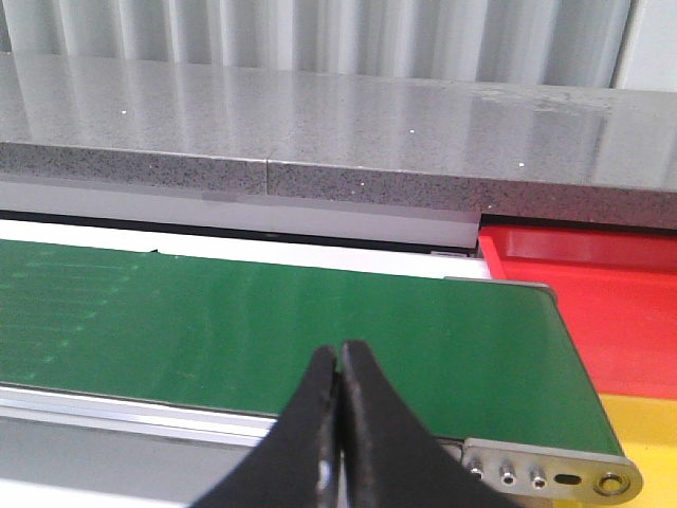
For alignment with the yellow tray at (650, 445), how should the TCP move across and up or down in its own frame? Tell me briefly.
The offset is 19.2 centimeters right and 15.9 centimeters down.
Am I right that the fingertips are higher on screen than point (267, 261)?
No.
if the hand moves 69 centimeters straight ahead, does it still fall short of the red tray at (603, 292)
No.
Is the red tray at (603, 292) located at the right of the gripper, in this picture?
Yes.
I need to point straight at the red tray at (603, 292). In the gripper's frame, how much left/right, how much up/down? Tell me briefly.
The gripper should go 24.8 centimeters right and 14.3 centimeters down.
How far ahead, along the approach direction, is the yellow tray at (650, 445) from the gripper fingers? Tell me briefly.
The yellow tray at (650, 445) is 15.6 centimeters ahead.
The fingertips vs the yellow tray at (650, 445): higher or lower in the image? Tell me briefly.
The fingertips are higher in the image.
